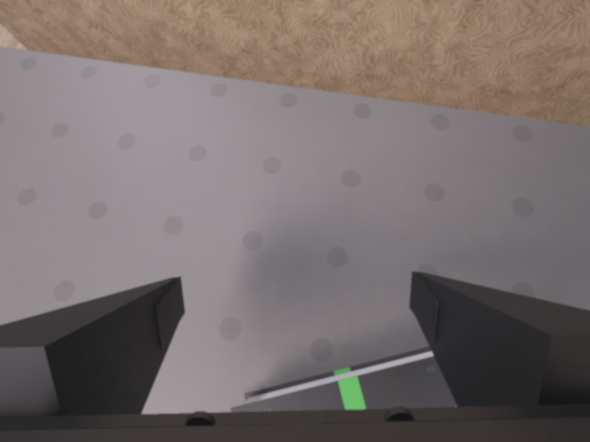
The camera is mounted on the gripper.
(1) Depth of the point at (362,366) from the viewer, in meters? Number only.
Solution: 0.142
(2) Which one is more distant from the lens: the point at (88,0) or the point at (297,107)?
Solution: point at (88,0)
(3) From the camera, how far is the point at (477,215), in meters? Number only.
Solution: 0.162
